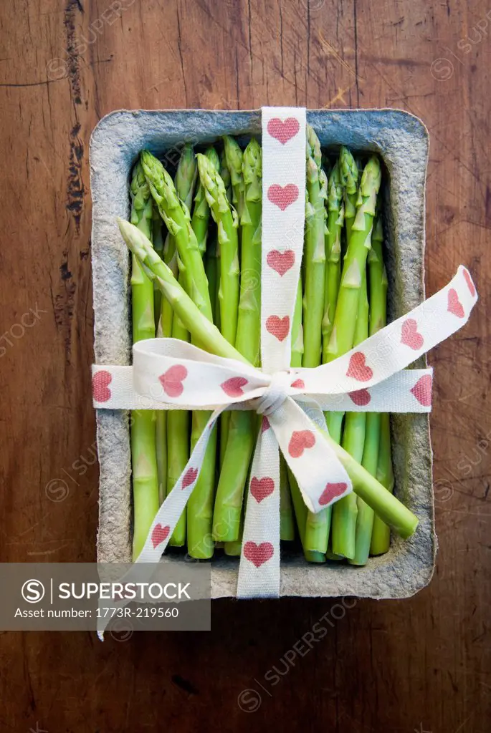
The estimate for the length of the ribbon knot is 22 mm.
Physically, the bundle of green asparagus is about 185 mm in length.
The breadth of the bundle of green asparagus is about 115 mm.
